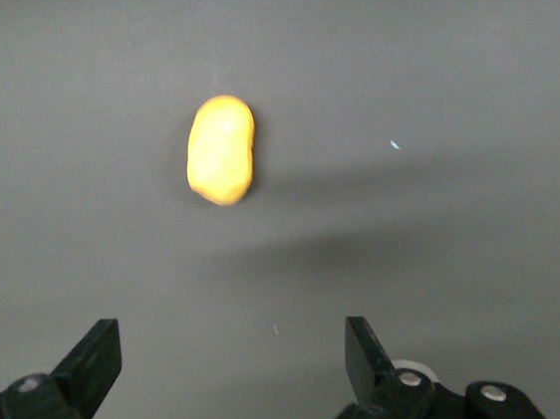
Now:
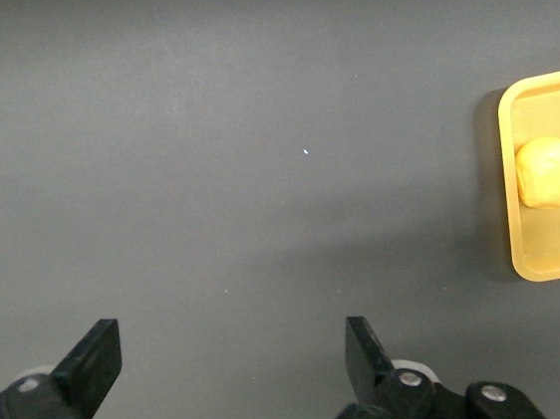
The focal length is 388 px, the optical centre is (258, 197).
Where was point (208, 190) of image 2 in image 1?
[258, 197]
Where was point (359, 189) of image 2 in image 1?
[464, 198]
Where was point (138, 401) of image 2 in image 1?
out of view
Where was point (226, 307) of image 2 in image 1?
[275, 351]
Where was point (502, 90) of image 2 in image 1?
out of view
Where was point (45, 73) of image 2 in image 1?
[27, 25]
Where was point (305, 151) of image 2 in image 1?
[395, 146]
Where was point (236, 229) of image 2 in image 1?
[294, 250]
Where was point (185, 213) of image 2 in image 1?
[225, 228]
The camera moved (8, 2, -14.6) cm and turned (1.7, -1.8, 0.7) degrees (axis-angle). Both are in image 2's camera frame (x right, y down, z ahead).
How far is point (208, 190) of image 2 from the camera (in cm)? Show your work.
Match in image 1: (258, 197)
Lens distortion: small
Without the rotation = (258, 197) rotated by (-1.7, 1.8, -0.7) degrees = (270, 208)
Disparity in x = 270 − 208 = 62 px
Pixels from centre = 270 − 258 = 12 px
Depth = (focal length × move right − pixels from centre × move ahead) / disparity = (388 × 8 − 12 × (-14.6)) / 62 = (3104 − (-175.2)) / 62 = 3279.2 / 62 = 52.9 cm
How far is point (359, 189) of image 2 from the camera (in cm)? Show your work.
Match in image 1: (464, 198)
Lens distortion: small
Without the rotation = (464, 198) rotated by (-1.7, 1.8, -0.7) degrees = (480, 207)
Disparity in x = 480 − 359 = 121 px
Pixels from centre = 480 − 258 = 222 px
Depth = (focal length × move right − pixels from centre × move ahead) / disparity = (388 × 8 − 222 × (-14.6)) / 121 = (3104 − (-3241.2)) / 121 = 6345.2 / 121 = 52.4 cm
